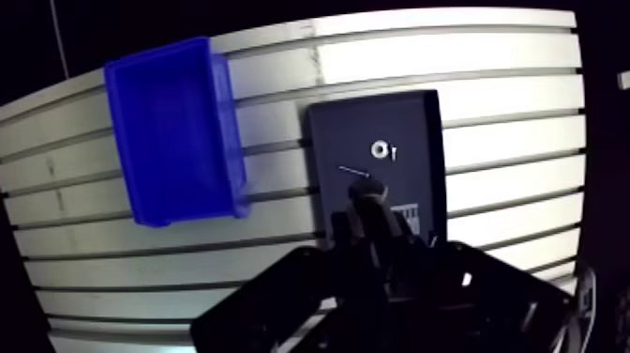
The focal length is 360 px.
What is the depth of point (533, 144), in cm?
35.2
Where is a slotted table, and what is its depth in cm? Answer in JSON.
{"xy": [511, 102], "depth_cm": 34.3}
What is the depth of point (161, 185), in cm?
36.5
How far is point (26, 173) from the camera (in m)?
0.380
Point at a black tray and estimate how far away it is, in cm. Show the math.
Pixel: (417, 113)
Opposite edges: (310, 173), (444, 164)
Apparent size = √((444 − 310)² + (173 − 164)²) = 134 px
True size ≈ 13.7 cm
Distance = focal length × true size / apparent size = 360 × 13.7 / 134 = 36.8 cm
